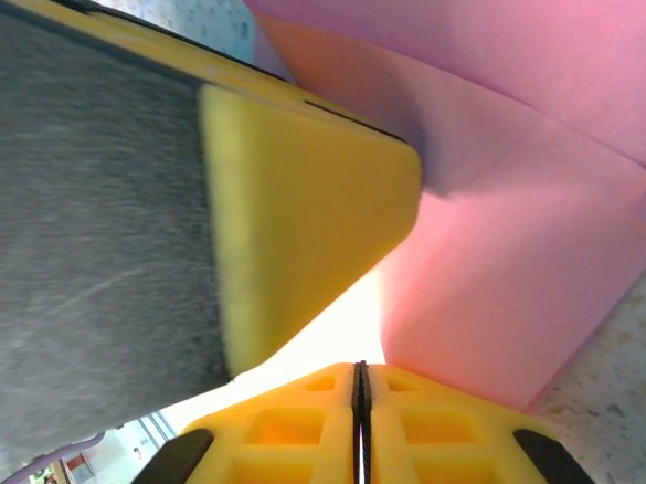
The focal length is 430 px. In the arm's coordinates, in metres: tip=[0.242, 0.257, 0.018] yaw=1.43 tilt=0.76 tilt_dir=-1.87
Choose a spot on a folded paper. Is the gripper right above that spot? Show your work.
Folded paper: at (530, 285)
Spot straight below the gripper: (399, 355)
Gap right in the image ≈ 0.028 m
Gap up in the image ≈ 0.029 m
Image right, in the arm's axes = (cos(yaw), sin(yaw)) = (cos(1.43), sin(1.43)) = (0.140, 0.990)
Image up, in the arm's axes = (-sin(yaw), cos(yaw)) = (-0.990, 0.140)
Move = gap right · image right + gap up · image up = 0.028 · (0.140, 0.990) + 0.029 · (-0.990, 0.140) = (-0.025, 0.032) m
Target = tip + move = (0.242, 0.257) + (-0.025, 0.032) = (0.217, 0.289) m
Length of the move = √((-0.025)² + 0.032²) = 0.041 m
Lined up (within 0.02 m)? 0.041 ≥ 0.02, so no
